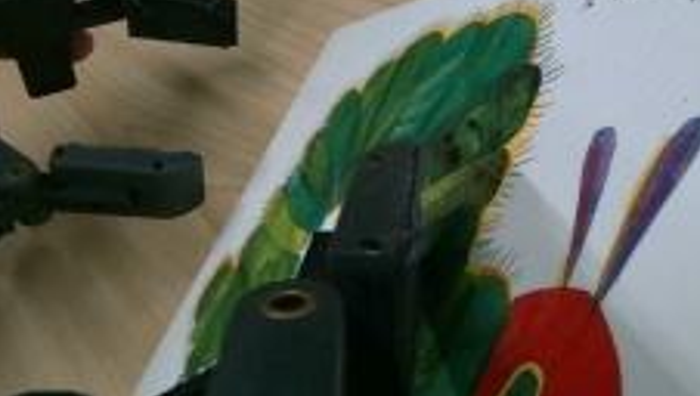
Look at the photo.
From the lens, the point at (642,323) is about 64 millimeters away.
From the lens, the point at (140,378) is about 234 millimeters away.
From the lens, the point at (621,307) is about 67 millimeters away.
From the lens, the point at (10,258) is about 319 millimeters away.
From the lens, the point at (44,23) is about 243 millimeters away.
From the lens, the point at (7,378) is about 282 millimeters away.
